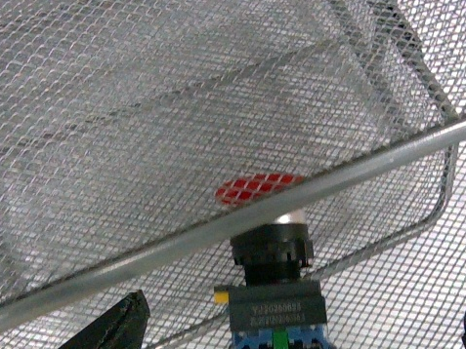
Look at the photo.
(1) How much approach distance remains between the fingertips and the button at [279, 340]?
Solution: approximately 0.5 in
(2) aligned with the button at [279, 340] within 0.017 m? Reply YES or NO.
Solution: NO
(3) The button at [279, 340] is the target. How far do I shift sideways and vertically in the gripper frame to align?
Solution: left: 0.1 in / down: 1.2 in
